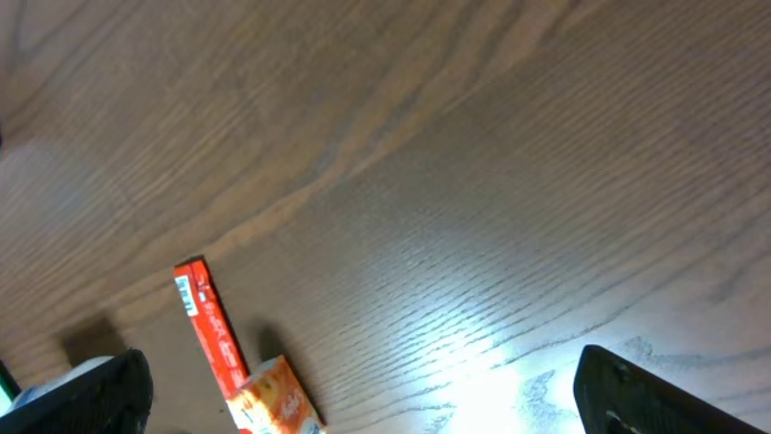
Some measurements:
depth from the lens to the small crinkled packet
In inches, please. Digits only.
12

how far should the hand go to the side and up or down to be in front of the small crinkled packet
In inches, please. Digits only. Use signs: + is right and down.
(-2, 6)

